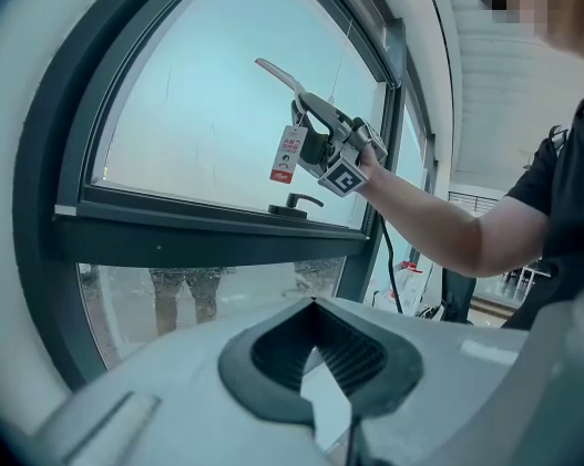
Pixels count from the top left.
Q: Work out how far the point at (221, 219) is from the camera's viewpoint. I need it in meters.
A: 0.276 m.
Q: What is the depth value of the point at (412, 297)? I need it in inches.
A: 54.2 in.
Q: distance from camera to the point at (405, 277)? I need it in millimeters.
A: 1316 mm.
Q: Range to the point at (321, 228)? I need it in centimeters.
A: 46.1 cm.
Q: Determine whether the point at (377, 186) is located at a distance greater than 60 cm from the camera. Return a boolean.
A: False
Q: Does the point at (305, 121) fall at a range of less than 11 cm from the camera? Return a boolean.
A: False
